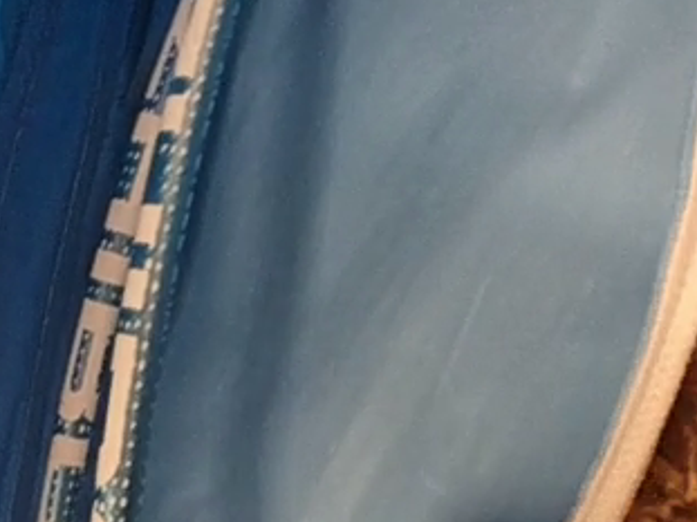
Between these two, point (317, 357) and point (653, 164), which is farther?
point (317, 357)

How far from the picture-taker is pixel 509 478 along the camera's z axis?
0.10 m

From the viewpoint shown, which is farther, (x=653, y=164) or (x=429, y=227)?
(x=429, y=227)

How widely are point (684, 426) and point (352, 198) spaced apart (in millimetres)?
68

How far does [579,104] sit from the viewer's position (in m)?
0.10

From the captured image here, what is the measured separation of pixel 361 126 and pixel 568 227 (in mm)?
45

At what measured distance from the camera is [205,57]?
135 millimetres

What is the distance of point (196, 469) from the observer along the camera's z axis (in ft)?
0.49

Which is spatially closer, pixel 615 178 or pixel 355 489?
pixel 615 178

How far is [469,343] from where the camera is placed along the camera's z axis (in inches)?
4.38

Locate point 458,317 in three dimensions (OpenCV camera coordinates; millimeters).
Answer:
(16, 8, 113)

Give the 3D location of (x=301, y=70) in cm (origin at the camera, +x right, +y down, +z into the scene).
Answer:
(-1.0, -3.7, 14.6)

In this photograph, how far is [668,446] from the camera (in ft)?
0.29

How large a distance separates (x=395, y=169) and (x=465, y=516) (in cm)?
5.6

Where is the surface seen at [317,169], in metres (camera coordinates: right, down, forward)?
(-0.006, -0.017, 0.138)

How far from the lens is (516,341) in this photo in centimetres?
10.6

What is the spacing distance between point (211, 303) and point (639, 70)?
0.09 meters

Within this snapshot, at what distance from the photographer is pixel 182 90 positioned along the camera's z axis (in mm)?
135

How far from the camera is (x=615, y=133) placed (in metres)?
0.10

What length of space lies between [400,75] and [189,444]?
0.08m

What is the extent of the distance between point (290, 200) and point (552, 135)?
0.174ft
